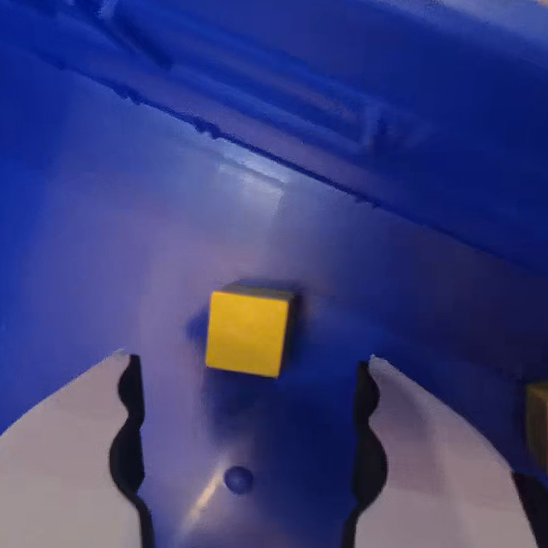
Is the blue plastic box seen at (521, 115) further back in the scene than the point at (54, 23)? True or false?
False
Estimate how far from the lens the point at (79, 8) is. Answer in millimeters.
94 mm
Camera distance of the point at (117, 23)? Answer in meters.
0.091 m
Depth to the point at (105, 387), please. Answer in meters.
0.106 m
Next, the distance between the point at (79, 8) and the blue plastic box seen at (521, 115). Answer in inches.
2.6 in
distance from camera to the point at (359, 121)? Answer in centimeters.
8.9 cm
